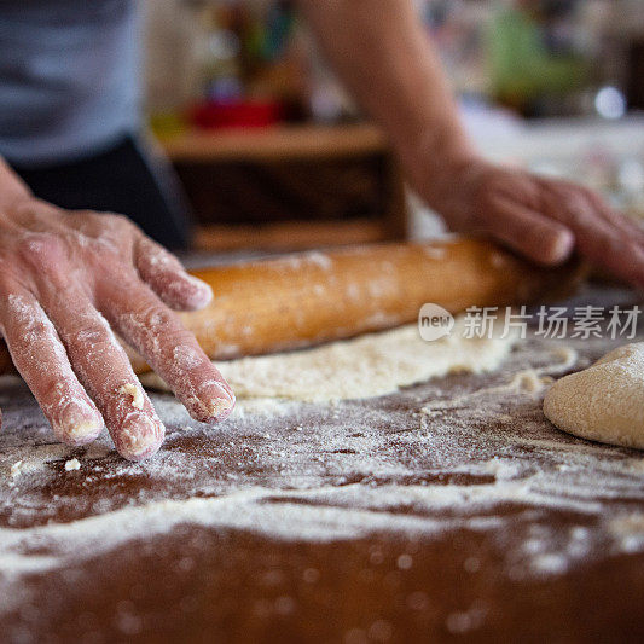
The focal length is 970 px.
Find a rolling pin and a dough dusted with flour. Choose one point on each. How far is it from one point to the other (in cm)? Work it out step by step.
Rolling pin: pixel (264, 305), depth ~ 52.1 cm
Dough dusted with flour: pixel (359, 365), depth ~ 51.4 cm
Difference across the image ~ 5.9 cm
Depth difference = 52.1 - 51.4 = 0.7 cm
Distance = sqrt(difference across the image**2 + depth difference**2) = sqrt(5.9**2 + 0.7**2) = 5.9 cm
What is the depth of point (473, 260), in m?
0.586
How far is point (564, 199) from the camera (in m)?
0.591
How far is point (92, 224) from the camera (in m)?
0.478
